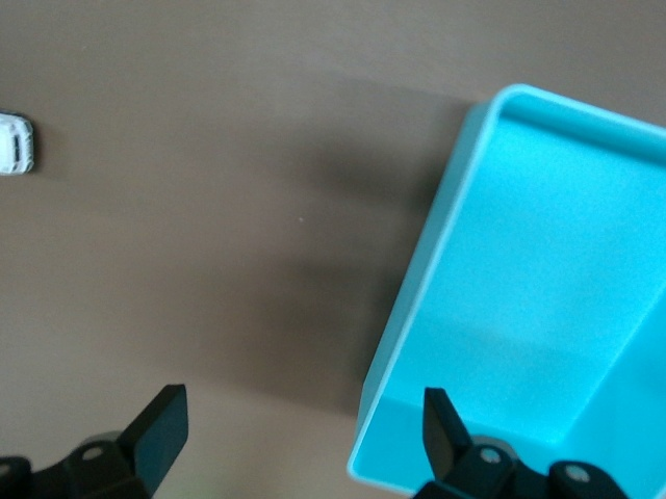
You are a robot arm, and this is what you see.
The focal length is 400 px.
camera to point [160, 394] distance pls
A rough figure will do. 0.14m.
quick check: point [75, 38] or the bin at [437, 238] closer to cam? The bin at [437, 238].
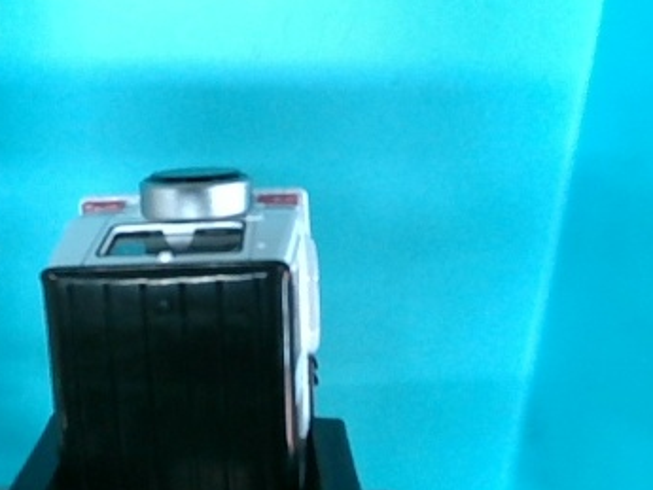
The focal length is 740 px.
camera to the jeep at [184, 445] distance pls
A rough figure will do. 0.13m.
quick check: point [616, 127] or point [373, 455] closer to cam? Point [616, 127].
